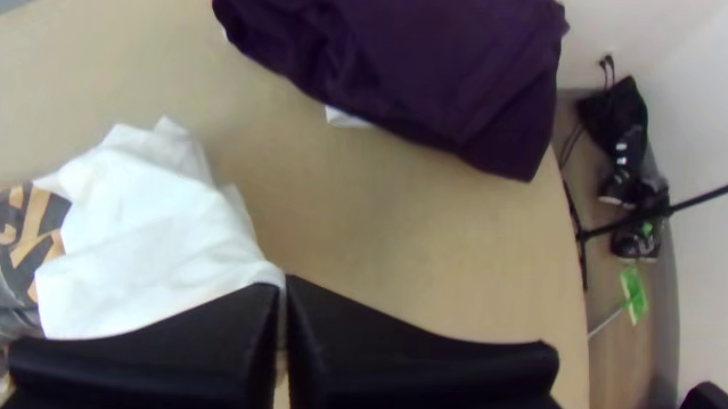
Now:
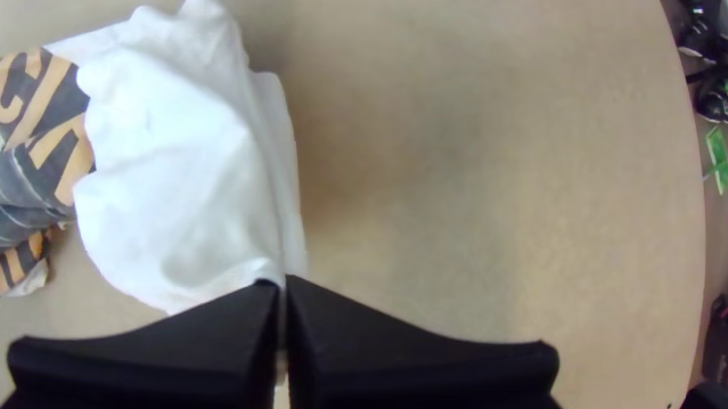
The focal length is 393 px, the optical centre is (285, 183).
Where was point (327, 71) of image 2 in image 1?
[283, 268]
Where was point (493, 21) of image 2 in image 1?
[421, 237]
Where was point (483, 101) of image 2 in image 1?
[403, 302]
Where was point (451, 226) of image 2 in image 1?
hidden
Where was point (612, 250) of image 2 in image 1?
hidden
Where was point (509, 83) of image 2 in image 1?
[426, 287]
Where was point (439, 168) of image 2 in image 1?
hidden
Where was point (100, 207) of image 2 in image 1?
moved
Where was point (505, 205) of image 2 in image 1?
hidden
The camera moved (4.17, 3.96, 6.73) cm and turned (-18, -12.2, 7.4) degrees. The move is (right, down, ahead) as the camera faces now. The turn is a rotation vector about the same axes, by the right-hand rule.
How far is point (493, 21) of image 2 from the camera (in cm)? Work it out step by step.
Same point in image 1: (421, 237)
Lens distortion: too large to triangulate
Estimated depth ≈ 22.2 cm
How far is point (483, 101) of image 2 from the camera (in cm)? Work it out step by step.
Same point in image 1: (403, 302)
Lens distortion: too large to triangulate
Estimated depth ≈ 22.9 cm
